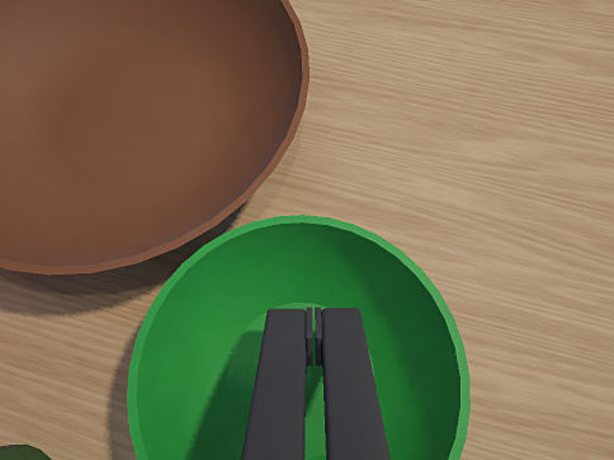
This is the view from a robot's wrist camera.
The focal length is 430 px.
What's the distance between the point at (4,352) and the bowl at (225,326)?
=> 0.092 metres.
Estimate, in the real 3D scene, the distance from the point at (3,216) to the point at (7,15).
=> 0.104 metres.
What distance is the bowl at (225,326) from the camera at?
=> 0.167 metres.
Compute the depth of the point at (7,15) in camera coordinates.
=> 0.205 metres.
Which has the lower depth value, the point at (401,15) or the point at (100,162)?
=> The point at (100,162).
